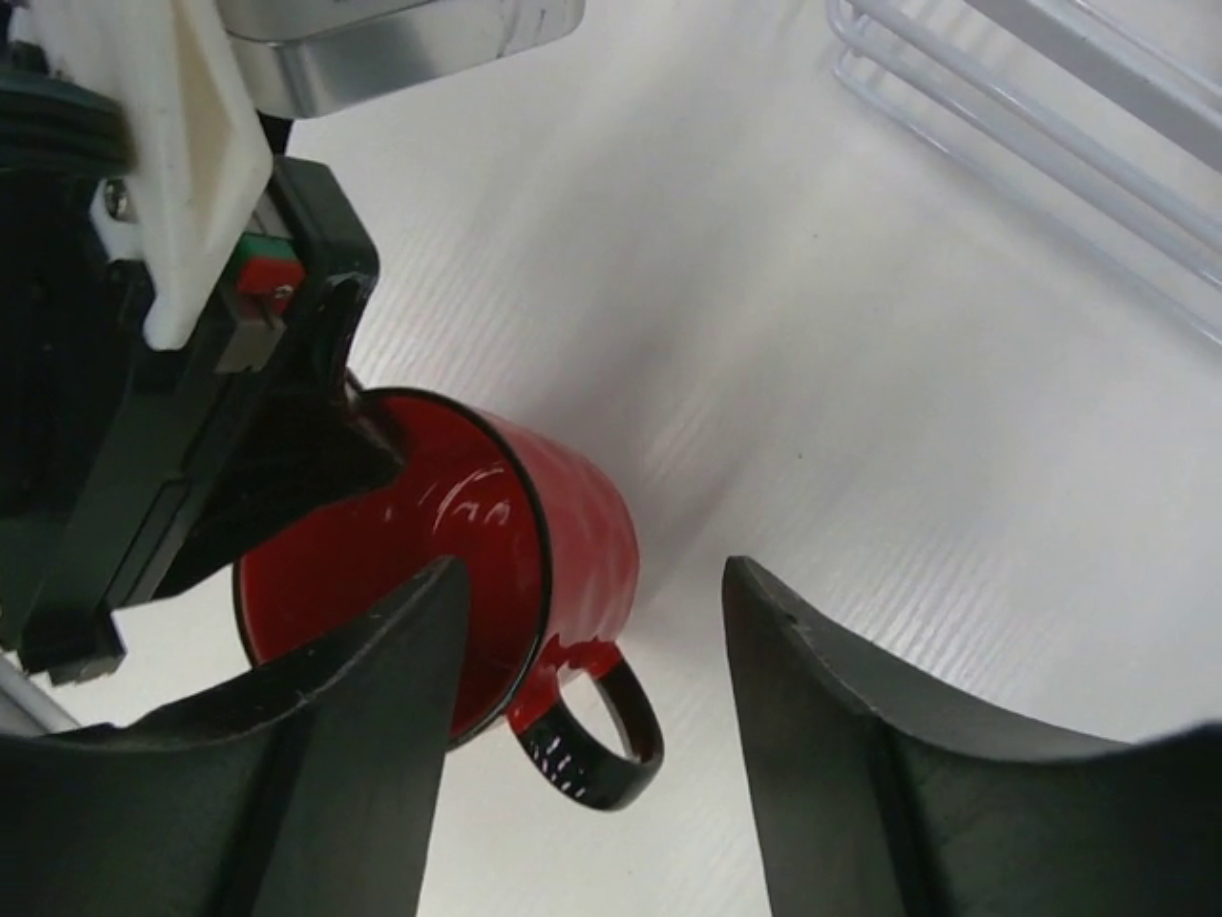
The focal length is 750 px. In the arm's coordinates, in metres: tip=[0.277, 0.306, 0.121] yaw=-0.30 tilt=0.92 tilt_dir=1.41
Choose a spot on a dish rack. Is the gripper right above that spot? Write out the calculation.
Dish rack: at (1093, 128)
Spot straight below the gripper: (652, 533)
Error right in the image ≈ 0.138 m
Error up in the image ≈ 0.127 m
Image right, in the arm's axes = (cos(yaw), sin(yaw)) = (cos(-0.30), sin(-0.30)) = (0.955, -0.296)
Image up, in the arm's axes = (-sin(yaw), cos(yaw)) = (0.296, 0.955)
Move = error right · image right + error up · image up = 0.138 · (0.955, -0.296) + 0.127 · (0.296, 0.955) = (0.169, 0.080) m
Target = tip + move = (0.277, 0.306) + (0.169, 0.080) = (0.446, 0.386) m
Length of the move = √(0.169² + 0.080²) = 0.187 m
Lined up (within 0.02 m)? 0.187 ≥ 0.02, so no
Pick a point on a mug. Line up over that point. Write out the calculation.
Mug: at (489, 495)
Spot straight below the gripper: (652, 533)
Error right in the image ≈ -0.048 m
Error up in the image ≈ 0.012 m
Image right, in the arm's axes = (cos(yaw), sin(yaw)) = (cos(-0.30), sin(-0.30)) = (0.955, -0.296)
Image up, in the arm's axes = (-sin(yaw), cos(yaw)) = (0.296, 0.955)
Move = error right · image right + error up · image up = -0.048 · (0.955, -0.296) + 0.012 · (0.296, 0.955) = (-0.042, 0.026) m
Target = tip + move = (0.277, 0.306) + (-0.042, 0.026) = (0.235, 0.332) m
Length of the move = √((-0.042)² + 0.026²) = 0.049 m
Lined up already (within 0.02 m)? 0.049 ≥ 0.02, so no
